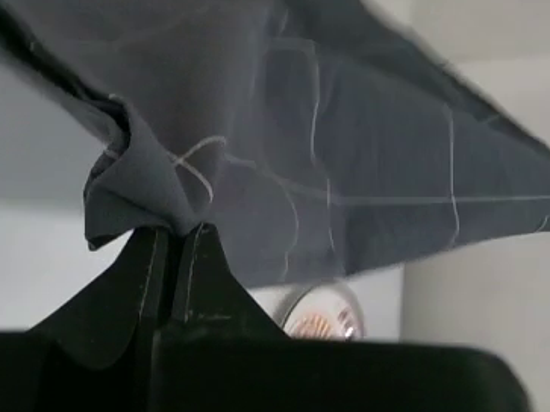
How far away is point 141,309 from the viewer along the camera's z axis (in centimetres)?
8.8

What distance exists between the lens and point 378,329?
91.0 centimetres

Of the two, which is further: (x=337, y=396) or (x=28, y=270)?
(x=28, y=270)

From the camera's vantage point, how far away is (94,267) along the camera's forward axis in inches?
19.75

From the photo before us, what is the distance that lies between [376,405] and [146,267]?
80 millimetres

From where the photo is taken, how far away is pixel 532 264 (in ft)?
2.97

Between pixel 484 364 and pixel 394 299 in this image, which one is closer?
pixel 484 364

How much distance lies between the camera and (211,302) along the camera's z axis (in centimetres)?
9.3

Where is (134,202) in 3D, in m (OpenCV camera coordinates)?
(-0.035, -0.001, 0.146)

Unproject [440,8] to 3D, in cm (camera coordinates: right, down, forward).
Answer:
(19.9, -24.0, 73.5)

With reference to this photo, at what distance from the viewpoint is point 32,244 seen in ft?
1.50

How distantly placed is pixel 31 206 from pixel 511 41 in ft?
2.28

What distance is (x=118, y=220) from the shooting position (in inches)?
5.72

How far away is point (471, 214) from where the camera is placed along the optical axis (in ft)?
1.33

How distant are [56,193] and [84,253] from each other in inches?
2.28

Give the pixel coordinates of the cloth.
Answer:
(291, 100)

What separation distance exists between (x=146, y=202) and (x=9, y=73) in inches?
13.85

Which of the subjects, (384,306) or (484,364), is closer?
(484,364)
